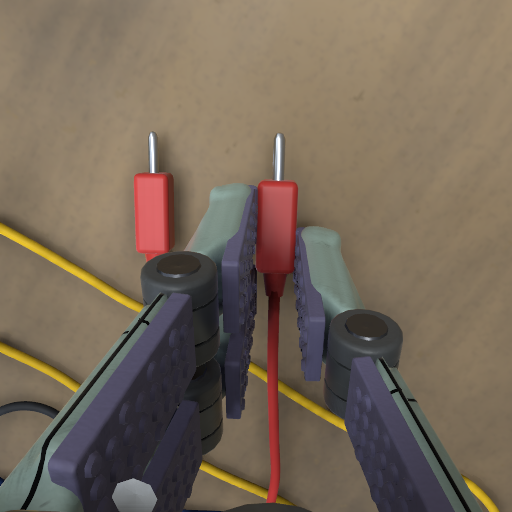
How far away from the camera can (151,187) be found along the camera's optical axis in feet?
0.53

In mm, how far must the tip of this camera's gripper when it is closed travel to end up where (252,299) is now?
10

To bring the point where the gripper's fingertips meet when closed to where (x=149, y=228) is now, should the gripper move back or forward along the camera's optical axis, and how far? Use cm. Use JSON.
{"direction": "forward", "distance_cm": 3.1}

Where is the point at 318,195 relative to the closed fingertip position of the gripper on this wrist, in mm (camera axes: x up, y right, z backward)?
(29, 17, -38)

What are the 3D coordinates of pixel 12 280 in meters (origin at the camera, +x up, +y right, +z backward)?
(-0.009, -0.094, -0.183)

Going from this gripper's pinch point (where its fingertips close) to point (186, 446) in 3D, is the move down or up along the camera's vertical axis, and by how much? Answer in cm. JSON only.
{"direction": "down", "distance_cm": 2.9}

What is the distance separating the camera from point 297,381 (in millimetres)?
187

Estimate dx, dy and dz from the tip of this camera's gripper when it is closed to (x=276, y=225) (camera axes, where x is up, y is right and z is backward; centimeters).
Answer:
(1.6, 0.1, -0.7)

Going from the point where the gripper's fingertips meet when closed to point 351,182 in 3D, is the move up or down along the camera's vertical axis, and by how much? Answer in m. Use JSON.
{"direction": "up", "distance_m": 0.033}

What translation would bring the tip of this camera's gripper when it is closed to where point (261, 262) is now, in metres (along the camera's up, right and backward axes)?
(0.005, -0.004, -0.010)

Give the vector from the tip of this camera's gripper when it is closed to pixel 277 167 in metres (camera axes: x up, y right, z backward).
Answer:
(0.033, 0.001, -0.008)

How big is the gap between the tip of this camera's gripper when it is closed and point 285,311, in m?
0.05

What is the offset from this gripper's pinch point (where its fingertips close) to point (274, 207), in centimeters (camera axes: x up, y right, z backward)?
(2.1, 0.0, -0.6)

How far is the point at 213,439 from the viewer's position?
107 millimetres

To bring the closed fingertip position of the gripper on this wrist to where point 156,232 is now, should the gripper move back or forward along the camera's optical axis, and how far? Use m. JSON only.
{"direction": "forward", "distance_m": 0.031}

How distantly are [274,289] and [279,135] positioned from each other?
46 mm

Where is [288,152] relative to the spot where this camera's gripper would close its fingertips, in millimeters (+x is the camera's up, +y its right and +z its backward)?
(43, 6, -35)

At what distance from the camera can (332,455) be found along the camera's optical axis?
194 mm
